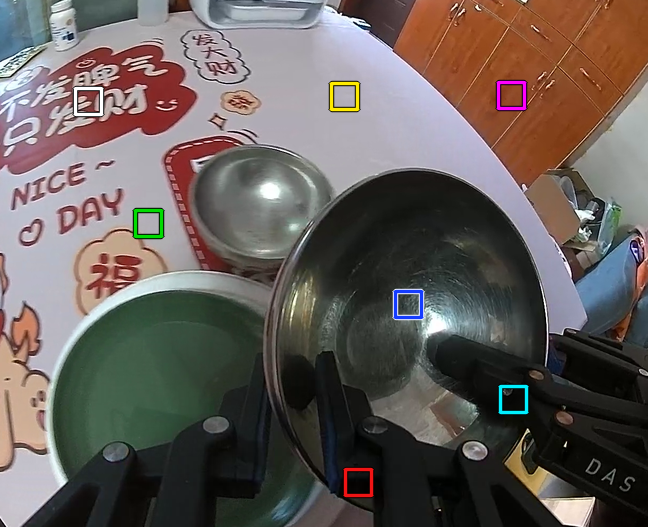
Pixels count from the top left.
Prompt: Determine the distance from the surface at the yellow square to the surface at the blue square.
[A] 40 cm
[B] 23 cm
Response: A

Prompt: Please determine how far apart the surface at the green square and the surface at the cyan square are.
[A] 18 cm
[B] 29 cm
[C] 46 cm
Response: B

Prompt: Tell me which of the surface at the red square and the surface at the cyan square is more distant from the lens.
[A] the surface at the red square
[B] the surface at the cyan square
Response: B

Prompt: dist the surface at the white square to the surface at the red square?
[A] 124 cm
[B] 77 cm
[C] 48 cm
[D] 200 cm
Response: C

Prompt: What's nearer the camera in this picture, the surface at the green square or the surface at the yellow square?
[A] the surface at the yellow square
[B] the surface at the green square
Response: B

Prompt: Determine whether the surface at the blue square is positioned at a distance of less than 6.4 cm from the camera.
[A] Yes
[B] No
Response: B

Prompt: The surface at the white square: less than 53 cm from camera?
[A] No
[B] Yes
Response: B

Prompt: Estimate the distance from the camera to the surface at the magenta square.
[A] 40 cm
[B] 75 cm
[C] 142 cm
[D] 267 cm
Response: C

